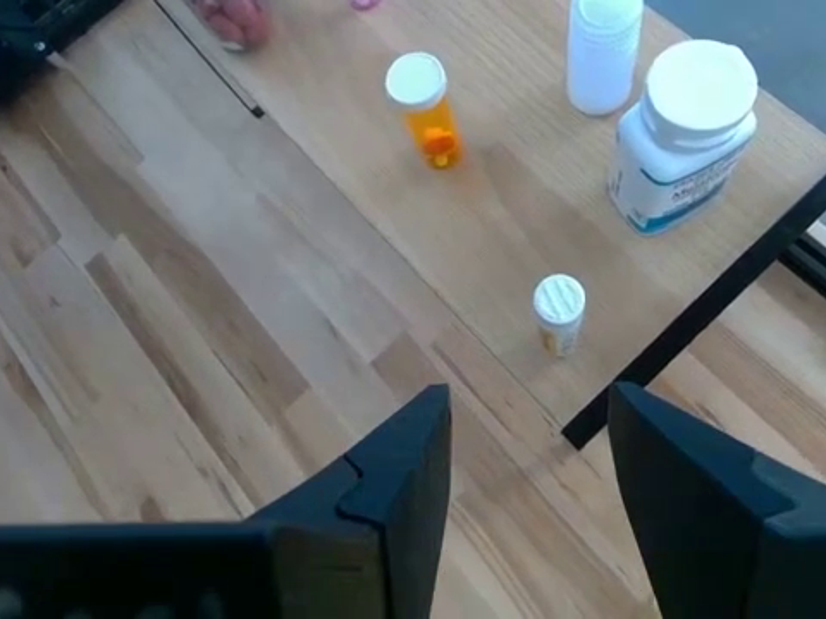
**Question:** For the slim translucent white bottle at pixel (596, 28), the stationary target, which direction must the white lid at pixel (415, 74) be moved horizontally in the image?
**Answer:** right

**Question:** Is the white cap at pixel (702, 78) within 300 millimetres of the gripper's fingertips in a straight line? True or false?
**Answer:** true

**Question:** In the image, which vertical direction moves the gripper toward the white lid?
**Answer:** up

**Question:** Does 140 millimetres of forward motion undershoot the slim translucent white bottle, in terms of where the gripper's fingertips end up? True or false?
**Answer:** true

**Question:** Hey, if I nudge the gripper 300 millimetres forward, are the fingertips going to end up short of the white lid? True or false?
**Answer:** false

